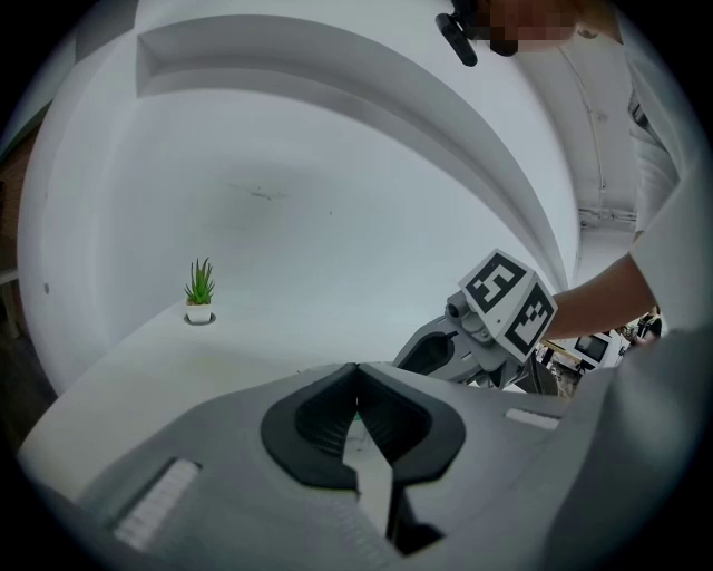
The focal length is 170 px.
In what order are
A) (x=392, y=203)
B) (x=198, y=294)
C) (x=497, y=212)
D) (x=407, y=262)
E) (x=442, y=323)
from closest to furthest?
(x=442, y=323) < (x=198, y=294) < (x=392, y=203) < (x=407, y=262) < (x=497, y=212)

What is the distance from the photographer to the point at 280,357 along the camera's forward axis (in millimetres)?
270

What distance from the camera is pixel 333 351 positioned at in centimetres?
33.4

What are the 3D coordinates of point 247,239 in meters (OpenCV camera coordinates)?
(-0.262, -0.106, 0.362)

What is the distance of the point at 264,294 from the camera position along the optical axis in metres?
0.406

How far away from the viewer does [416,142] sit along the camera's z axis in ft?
1.455

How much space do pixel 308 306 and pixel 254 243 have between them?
214 millimetres

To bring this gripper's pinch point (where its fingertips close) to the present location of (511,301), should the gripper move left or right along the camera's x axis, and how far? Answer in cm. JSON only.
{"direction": "right", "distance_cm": 12.2}

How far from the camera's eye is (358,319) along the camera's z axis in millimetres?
515

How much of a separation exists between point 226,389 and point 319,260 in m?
0.342

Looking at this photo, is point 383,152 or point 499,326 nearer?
point 499,326

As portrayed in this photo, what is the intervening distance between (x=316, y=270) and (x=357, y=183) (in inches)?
10.29

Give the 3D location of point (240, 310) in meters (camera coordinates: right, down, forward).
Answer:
(-0.293, 0.070, 0.375)

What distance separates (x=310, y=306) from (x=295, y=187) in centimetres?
31.3

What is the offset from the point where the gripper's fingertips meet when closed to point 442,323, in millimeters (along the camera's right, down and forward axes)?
(102, -1, 86)

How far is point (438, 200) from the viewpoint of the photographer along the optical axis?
0.518m

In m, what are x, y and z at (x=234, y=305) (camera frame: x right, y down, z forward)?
(-0.317, 0.058, 0.383)

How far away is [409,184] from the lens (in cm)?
46.9

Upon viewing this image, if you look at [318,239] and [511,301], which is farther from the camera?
[318,239]

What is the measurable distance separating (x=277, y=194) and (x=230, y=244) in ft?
0.558

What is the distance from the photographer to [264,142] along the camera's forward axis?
316 mm

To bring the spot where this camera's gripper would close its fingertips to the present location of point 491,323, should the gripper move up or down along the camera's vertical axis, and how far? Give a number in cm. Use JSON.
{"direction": "up", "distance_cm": 1.9}

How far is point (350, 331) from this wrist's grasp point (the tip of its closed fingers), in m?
0.342

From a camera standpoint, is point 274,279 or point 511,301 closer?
point 511,301

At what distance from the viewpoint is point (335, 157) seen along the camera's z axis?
0.384 metres

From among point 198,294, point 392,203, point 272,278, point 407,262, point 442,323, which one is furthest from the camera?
point 407,262

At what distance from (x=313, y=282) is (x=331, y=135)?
40.6 centimetres
